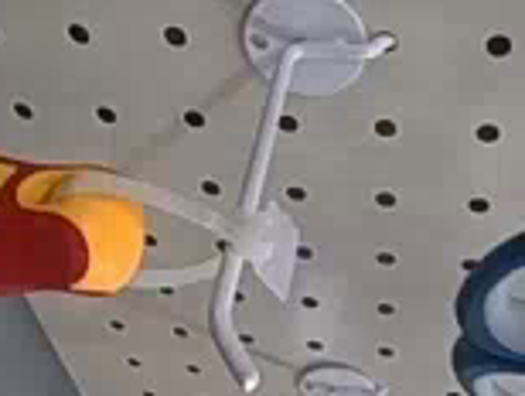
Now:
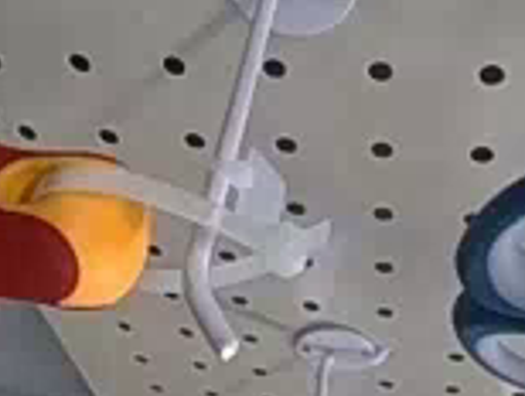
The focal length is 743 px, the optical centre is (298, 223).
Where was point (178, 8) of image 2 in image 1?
[201, 68]
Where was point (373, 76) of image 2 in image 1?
[378, 133]
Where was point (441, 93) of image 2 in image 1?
[442, 149]
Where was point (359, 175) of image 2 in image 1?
[364, 223]
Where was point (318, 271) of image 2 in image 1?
[322, 312]
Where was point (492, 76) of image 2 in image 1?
[488, 135]
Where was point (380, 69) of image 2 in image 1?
[385, 127]
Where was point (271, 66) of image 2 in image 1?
[284, 121]
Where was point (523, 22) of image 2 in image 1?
[516, 87]
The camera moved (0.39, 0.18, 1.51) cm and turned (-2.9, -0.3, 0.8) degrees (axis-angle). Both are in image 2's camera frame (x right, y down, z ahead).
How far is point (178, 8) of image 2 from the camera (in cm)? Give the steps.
In image 1: (201, 68)
Lens distortion: small
With the camera's turn undone = (201, 68) rotated by (2.9, 0.3, -0.8) degrees = (201, 30)
Parallax in x = 201 − 178 = 23 px
Pixels from centre = 201 − 298 = -97 px
Depth = (focal length × move right − pixels from centre × move ahead) ÷ parallax = (743 × 0.39 − (-97) × 1.51) ÷ 23 = (289.77 − (-146.47)) ÷ 23 = 436.24 ÷ 23 = 19.0 cm
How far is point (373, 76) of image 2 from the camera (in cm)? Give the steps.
In image 1: (378, 133)
Lens distortion: small
With the camera's turn undone = (378, 133) rotated by (2.9, 0.3, -0.8) degrees = (381, 93)
Parallax in y = 93 − 76 = 17 px
Pixels from centre = 93 − 223 = -130 px
Depth = (focal length × move down − pixels from centre × move ahead) ÷ parallax = (743 × 0.18 − (-130) × 1.51) ÷ 17 = (133.74 − (-196.3)) ÷ 17 = 330.04 ÷ 17 = 19.4 cm
